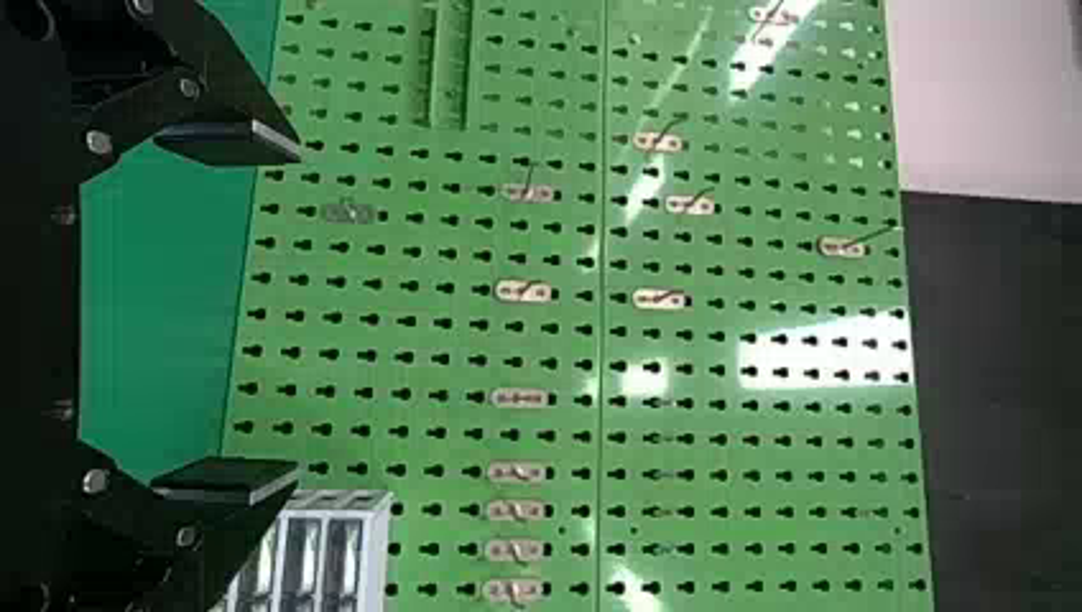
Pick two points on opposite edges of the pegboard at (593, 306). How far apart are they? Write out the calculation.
Actual size ≈ 98.1 cm
Endpoints: (243, 306), (907, 306)
Apparent size = 907 - 243 = 664 px
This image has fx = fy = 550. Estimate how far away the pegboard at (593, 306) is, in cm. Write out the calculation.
Distance from the camera = focal length * actual size / apparent size = 550 * 98.1 / 664 = 81.3 cm
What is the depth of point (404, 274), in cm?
77.2
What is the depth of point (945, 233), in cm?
97.2
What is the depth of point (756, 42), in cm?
90.6
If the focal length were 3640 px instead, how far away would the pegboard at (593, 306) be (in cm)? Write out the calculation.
Distance from the camera = focal length * actual size / apparent size = 3640 * 98.1 / 664 = 537.8 cm
